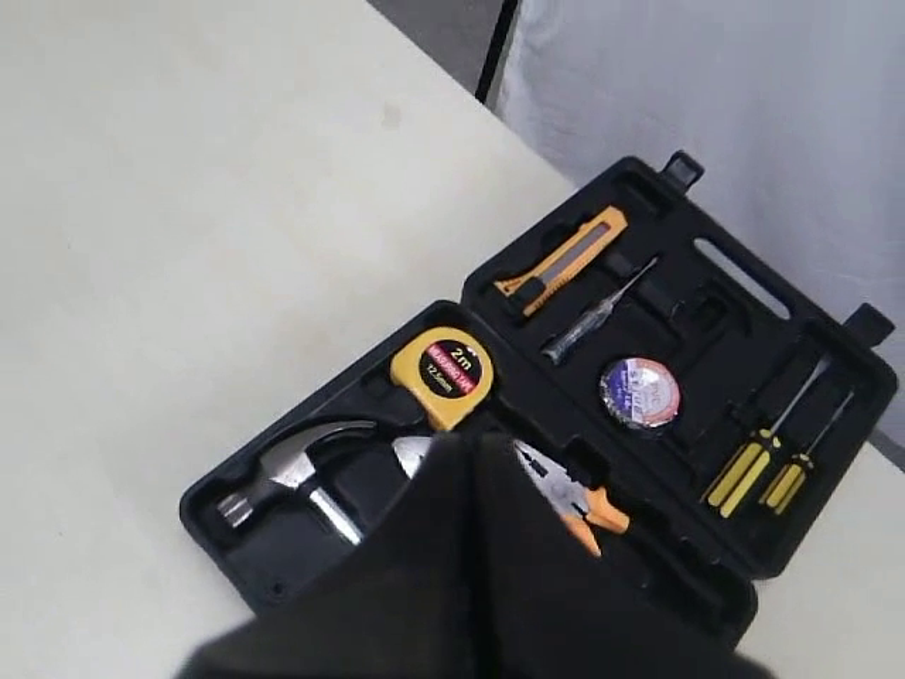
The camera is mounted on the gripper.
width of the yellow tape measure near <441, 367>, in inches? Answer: around 2.2 inches
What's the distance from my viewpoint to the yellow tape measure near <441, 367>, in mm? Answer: around 441 millimetres
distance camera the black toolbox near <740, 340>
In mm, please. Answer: around 511 millimetres
